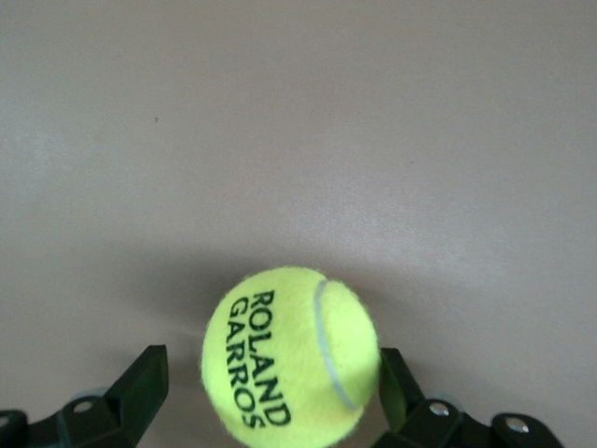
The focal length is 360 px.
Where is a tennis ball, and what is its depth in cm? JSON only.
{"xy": [291, 357], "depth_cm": 10.9}
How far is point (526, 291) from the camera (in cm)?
16.3
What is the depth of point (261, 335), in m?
0.113
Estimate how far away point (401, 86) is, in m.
0.180
